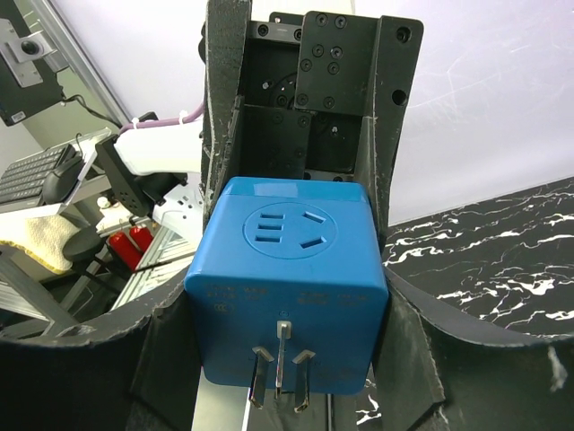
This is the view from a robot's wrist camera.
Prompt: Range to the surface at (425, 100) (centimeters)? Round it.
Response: Around 67 centimeters.

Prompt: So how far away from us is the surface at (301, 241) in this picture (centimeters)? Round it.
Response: I'd estimate 11 centimeters.

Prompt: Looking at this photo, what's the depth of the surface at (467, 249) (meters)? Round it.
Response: Roughly 0.62 meters from the viewpoint.

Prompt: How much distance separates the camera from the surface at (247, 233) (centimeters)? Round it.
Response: It's about 11 centimeters away.

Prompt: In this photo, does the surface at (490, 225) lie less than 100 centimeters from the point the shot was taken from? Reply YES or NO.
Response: YES

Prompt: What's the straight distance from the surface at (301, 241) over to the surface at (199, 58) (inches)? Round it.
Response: Close to 25 inches.

